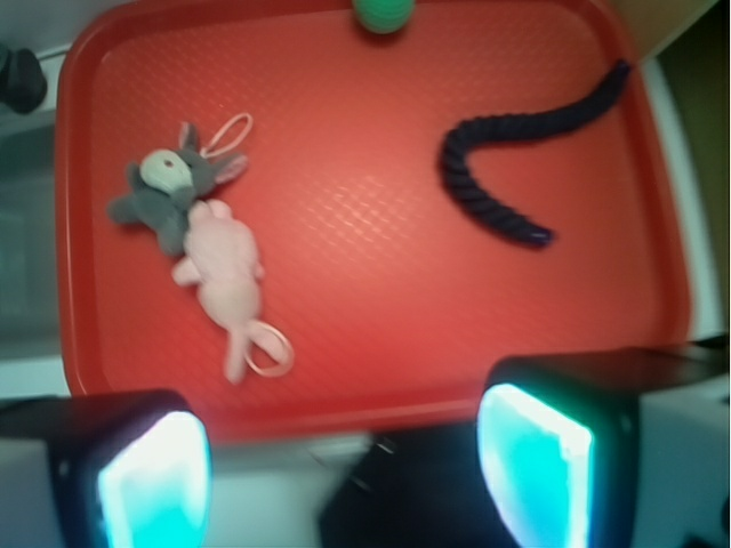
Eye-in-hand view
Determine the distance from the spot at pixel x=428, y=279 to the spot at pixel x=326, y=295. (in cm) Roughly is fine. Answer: 7 cm
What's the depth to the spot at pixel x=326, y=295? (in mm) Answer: 238 mm
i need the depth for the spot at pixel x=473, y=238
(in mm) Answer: 241 mm
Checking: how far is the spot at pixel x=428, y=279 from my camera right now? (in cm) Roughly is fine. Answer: 24 cm
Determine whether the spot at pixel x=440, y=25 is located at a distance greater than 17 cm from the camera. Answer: yep
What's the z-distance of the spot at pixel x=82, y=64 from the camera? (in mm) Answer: 241 mm
